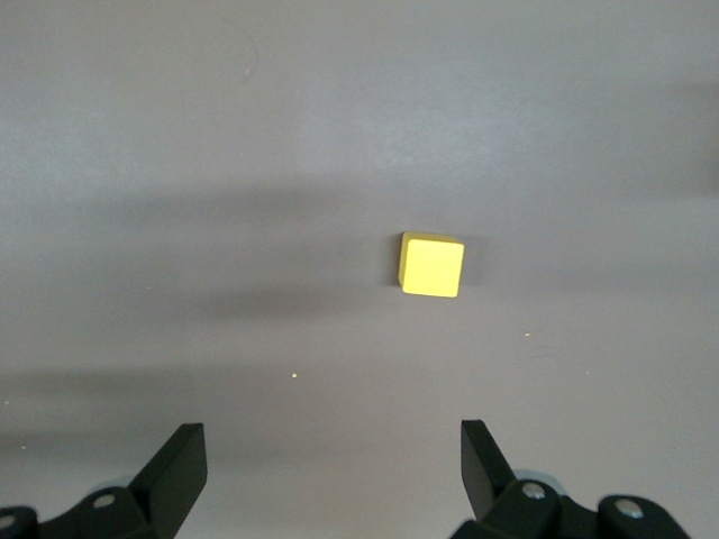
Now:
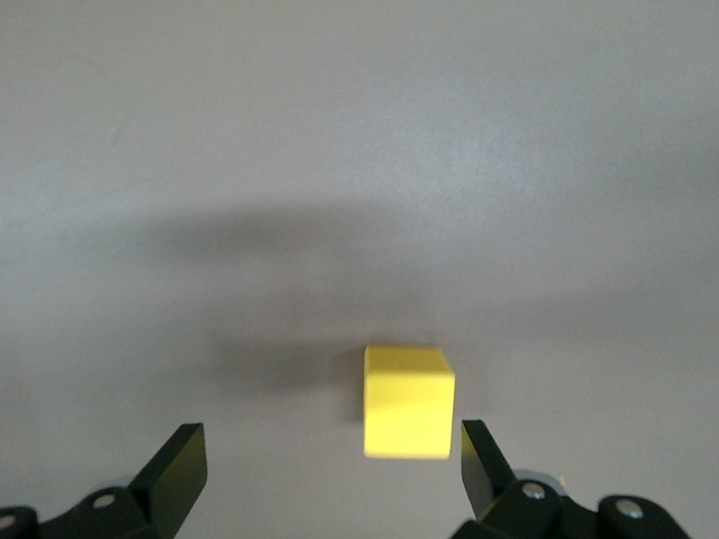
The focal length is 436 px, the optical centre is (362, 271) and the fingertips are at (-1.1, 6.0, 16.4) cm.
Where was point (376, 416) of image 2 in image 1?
[412, 267]
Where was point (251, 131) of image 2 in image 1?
[339, 78]
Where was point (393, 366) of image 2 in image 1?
[423, 238]
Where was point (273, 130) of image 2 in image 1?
[354, 79]
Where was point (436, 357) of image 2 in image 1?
[452, 238]
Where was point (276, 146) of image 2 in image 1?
[355, 90]
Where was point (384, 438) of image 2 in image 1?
[416, 282]
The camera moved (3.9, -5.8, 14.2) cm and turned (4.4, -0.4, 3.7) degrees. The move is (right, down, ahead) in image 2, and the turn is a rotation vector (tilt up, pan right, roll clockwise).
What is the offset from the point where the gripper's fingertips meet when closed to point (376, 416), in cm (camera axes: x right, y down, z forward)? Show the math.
In image 1: (412, 267)
Lens distortion: small
Corrected for the turn = (412, 267) rotated by (-4.4, 0.4, -3.7) degrees = (416, 297)
Shift in y = 297 − 416 = -119 px
Pixels from centre = 297 − 271 = 26 px
Depth = (focal length × move down − pixels from centre × move ahead) ÷ shift = (436 × (-5.8) − 26 × 14.2) ÷ (-119) = (-2528.8 − 369.2) ÷ (-119) = -2898 ÷ (-119) = 24.4 cm
Right of the camera = (x − centre x) × depth ÷ focal length = (376 − 362) × 24.4 ÷ 436 = 0.8 cm
Down from the camera = (y − centre y) × depth ÷ focal length = (416 − 271) × 24.4 ÷ 436 = 8.1 cm
Offset = (right, down, depth) − fingertips = (0.8, 8.1, 24.4) − (-1.1, 6.0, 16.4) = (1.9, 2.1, 8.0) cm
If I closed now, would that point be between the fingertips? no
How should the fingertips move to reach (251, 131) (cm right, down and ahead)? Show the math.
In image 1: (339, 78)
Lens distortion: small
Corrected for the turn = (339, 78) rotated by (-4.4, 0.4, -3.7) degrees = (332, 119)
Shift in x = 332 − 251 = 81 px
Pixels from centre = 332 − 362 = -30 px
Depth = (focal length × move right − pixels from centre × move ahead) ÷ shift = (436 × 3.9 − (-30) × 14.2) ÷ 81 = (1700.4 − (-426)) ÷ 81 = 2126.4 ÷ 81 = 26.3 cm
Right of the camera = (x − centre x) × depth ÷ focal length = (251 − 362) × 26.3 ÷ 436 = -6.7 cm
Down from the camera = (y − centre y) × depth ÷ focal length = (131 − 271) × 26.3 ÷ 436 = -8.4 cm
Offset = (right, down, depth) − fingertips = (-6.7, -8.4, 26.3) − (-1.1, 6.0, 16.4) = (-5.6, -14.4, 9.9) cm
If I closed now, would that point be between the fingertips? no
